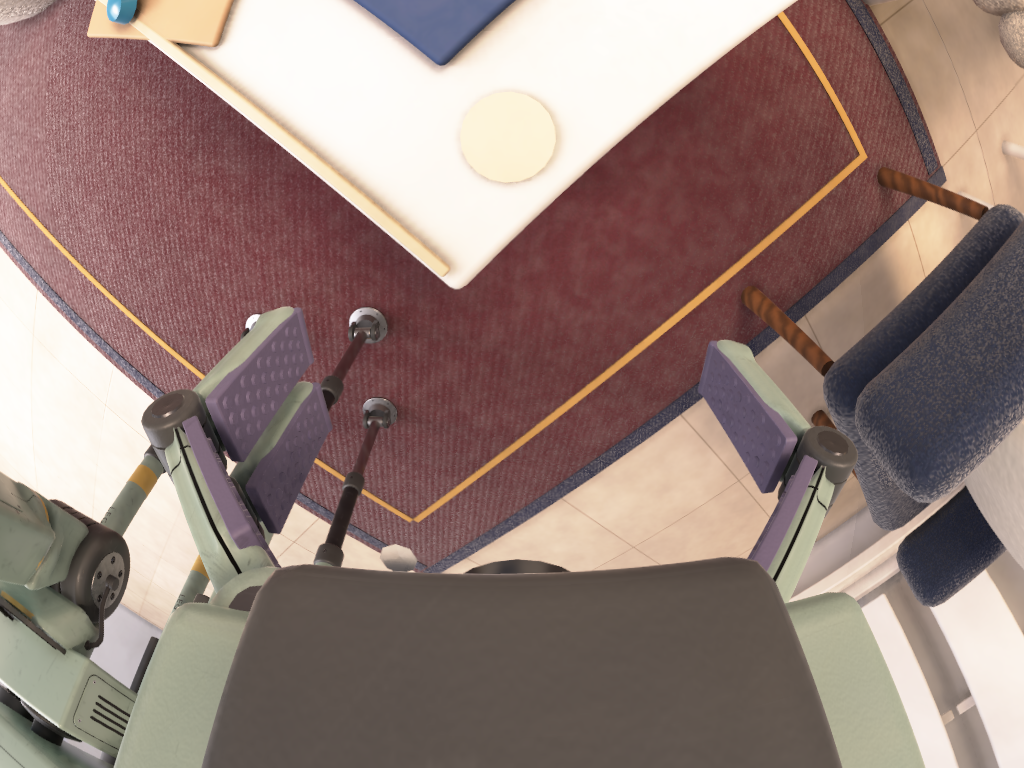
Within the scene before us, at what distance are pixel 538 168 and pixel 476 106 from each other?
94 mm

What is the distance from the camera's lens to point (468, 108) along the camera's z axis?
40.7 centimetres

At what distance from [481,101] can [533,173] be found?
96 millimetres

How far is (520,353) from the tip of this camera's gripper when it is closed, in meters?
0.94

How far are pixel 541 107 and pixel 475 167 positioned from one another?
95 millimetres

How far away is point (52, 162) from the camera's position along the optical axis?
0.69m

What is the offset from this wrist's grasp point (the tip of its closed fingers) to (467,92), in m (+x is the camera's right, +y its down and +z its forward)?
(-0.046, -0.297, 0.265)

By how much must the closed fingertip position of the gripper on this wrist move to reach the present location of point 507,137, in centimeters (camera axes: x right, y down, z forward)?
(-0.4, -25.1, 28.8)

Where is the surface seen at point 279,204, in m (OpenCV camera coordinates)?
(-0.514, -0.396, 0.849)

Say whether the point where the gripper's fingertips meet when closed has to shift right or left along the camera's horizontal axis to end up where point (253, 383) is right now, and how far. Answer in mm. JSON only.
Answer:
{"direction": "left", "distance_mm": 61}

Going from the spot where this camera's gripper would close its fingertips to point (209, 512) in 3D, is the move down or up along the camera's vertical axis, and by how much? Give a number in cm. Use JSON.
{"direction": "down", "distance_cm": 2.4}

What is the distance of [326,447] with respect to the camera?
122.5 centimetres

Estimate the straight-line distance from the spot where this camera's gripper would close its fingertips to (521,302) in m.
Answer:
0.88

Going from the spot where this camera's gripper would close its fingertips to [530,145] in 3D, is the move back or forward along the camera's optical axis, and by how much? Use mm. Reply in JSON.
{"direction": "forward", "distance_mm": 293}

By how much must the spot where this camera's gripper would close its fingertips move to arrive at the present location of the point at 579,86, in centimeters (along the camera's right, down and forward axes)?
(7.1, -30.4, 26.2)

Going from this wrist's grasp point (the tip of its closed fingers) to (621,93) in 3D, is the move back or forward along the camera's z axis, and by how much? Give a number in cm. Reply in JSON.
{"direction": "forward", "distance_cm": 26.4}

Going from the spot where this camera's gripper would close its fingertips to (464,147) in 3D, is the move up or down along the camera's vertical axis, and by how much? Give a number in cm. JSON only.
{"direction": "up", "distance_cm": 24.3}

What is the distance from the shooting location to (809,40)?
0.63m

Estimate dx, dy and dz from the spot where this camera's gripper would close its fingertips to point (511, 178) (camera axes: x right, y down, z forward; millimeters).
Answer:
(0, -214, 312)

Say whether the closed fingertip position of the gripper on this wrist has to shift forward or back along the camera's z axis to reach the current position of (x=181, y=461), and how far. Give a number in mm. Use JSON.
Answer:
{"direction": "back", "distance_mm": 65}
